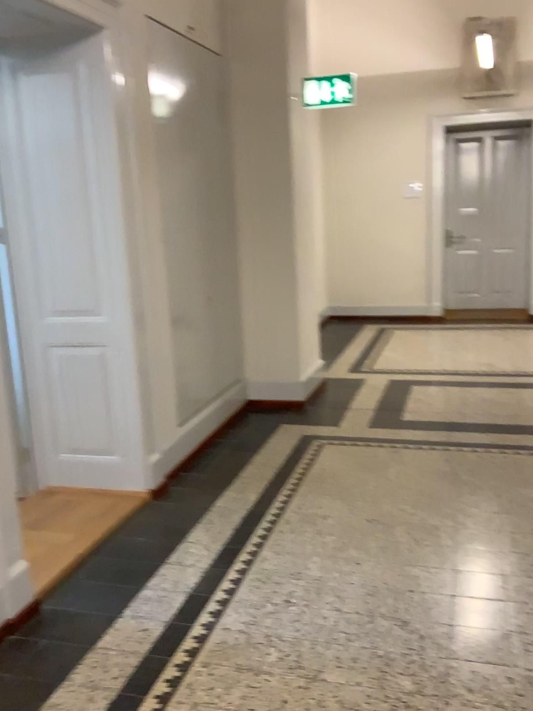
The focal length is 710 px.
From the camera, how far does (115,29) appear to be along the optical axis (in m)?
3.38

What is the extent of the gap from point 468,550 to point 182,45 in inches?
129

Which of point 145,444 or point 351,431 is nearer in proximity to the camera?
point 145,444

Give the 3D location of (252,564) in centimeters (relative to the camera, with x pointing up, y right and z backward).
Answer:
(-89, -6, -302)

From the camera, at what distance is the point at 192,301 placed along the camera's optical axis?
4483 mm

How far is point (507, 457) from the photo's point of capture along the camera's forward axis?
4.08 metres

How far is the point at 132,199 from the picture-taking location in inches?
140

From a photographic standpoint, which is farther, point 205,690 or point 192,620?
point 192,620

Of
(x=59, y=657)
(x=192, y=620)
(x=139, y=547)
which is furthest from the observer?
(x=139, y=547)

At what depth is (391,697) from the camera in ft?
7.14

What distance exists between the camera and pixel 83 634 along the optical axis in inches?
101

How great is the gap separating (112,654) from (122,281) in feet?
5.90

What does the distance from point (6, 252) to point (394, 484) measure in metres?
2.38

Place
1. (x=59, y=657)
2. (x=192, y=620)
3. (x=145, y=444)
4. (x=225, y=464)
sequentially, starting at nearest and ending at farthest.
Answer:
(x=59, y=657)
(x=192, y=620)
(x=145, y=444)
(x=225, y=464)

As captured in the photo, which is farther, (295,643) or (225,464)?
(225,464)

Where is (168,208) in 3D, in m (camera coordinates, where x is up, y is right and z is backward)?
(0.85, -0.56, -4.09)

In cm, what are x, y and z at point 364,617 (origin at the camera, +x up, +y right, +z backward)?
(-96, 36, -260)

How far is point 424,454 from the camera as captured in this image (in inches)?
165

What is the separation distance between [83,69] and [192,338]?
1.73m

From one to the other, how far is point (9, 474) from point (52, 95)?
6.07 feet

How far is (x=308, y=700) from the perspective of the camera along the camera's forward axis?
7.13 feet

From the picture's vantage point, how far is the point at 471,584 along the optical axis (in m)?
2.78

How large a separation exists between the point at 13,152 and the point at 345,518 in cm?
245
